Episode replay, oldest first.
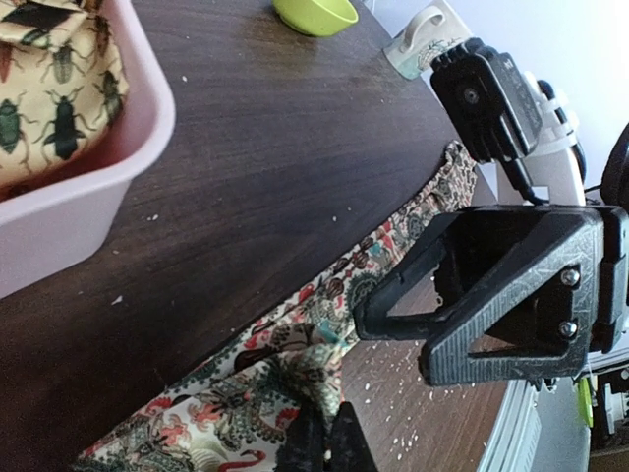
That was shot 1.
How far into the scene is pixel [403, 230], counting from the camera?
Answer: Roughly 284 millimeters from the viewpoint.
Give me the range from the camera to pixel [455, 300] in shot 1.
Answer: Roughly 161 millimeters from the viewpoint.
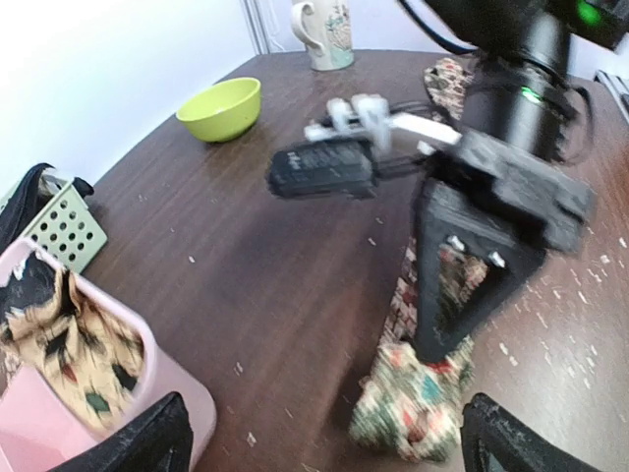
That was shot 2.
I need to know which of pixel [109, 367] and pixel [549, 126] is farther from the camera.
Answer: It would be pixel [109, 367].
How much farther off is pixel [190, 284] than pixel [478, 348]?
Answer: Just about 73 millimeters.
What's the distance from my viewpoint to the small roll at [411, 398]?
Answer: That's 135 millimeters.
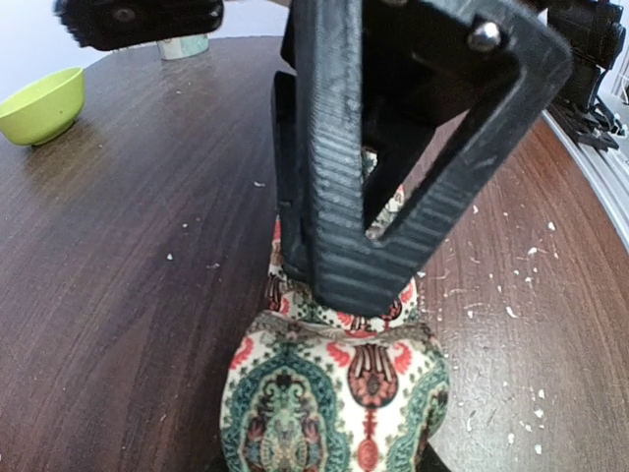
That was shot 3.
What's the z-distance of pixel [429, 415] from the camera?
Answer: Depth: 63 millimeters.
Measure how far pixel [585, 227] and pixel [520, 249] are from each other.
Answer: approx 70 millimeters
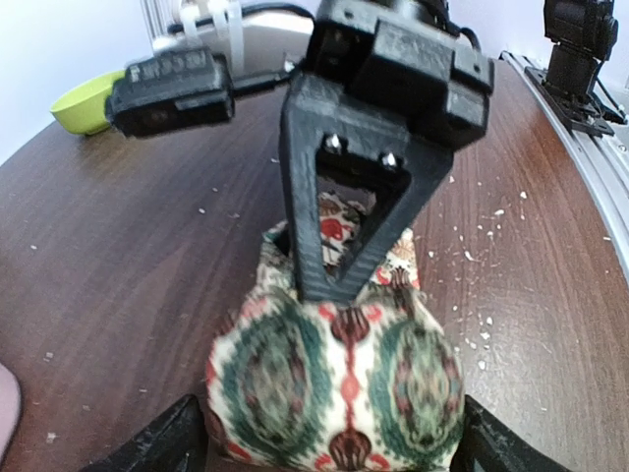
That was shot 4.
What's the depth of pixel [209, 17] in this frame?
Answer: Around 104 millimeters.
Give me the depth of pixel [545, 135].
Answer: I'd estimate 256 millimeters.
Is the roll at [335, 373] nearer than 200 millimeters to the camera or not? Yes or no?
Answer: yes
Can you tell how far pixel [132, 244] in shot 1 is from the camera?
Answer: Pixel [132, 244] in shot 1 sits about 144 millimeters away.
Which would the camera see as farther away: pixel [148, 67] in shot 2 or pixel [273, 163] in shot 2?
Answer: The more distant is pixel [148, 67] in shot 2.
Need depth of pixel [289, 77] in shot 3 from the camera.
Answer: 117 millimeters.
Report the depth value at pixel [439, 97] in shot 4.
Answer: 98 millimeters, roughly.
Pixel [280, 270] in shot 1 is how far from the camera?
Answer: 196 millimeters or so.
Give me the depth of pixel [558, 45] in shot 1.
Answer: It's roughly 442 millimeters from the lens.
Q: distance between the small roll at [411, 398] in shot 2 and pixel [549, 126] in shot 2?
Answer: I get 140 millimeters.
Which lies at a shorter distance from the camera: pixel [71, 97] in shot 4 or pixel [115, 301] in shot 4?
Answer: Looks like pixel [115, 301] in shot 4.
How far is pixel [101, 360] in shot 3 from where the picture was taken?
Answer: 112 millimeters, roughly.
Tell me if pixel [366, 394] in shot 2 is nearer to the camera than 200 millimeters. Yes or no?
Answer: yes
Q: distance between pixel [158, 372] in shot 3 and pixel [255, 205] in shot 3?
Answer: Around 100 millimeters, point to point.
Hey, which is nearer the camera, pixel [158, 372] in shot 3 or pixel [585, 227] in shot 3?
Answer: Pixel [158, 372] in shot 3, by the look of it.
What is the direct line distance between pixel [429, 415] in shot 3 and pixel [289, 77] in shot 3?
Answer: Somewhere around 121 millimeters.
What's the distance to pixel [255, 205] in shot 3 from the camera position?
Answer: That's 175 millimeters.
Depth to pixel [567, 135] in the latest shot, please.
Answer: I'd estimate 259 millimeters.
